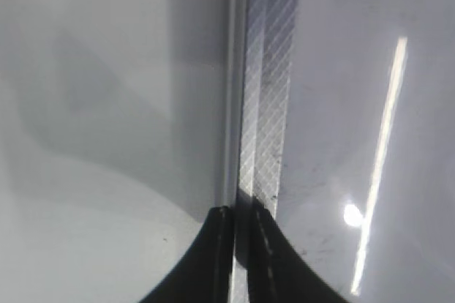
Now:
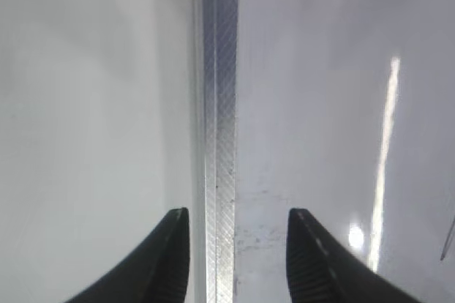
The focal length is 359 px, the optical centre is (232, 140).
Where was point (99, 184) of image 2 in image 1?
[72, 165]
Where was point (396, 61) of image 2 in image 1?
out of view
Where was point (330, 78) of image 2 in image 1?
[430, 16]
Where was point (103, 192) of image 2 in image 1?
[78, 178]
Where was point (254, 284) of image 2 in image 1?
out of view
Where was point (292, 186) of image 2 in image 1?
[355, 176]
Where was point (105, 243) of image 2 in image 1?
[82, 251]
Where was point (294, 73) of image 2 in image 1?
[382, 2]
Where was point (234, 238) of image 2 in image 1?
hidden
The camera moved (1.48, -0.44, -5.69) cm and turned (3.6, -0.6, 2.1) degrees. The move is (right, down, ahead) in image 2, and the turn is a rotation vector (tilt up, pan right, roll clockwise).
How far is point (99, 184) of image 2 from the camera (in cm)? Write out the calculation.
Match in image 1: (72, 165)
Lens distortion: small
Without the rotation = (72, 165) rotated by (-3.6, 0.6, -2.1) degrees = (77, 193)
Shift in x = 77 - 99 = -22 px
Pixels from centre = 77 - 232 = -155 px
Depth = (focal length × move right - pixels from centre × move ahead) / shift = (359 × 1.48 - (-155) × (-5.69)) / (-22) = (531.32 - 881.95) / (-22) = -350.63 / (-22) = 15.9 cm
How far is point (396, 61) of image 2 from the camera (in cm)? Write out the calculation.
Match in image 1: out of view, so can't triangulate
Estimated depth ≈ 17.9 cm
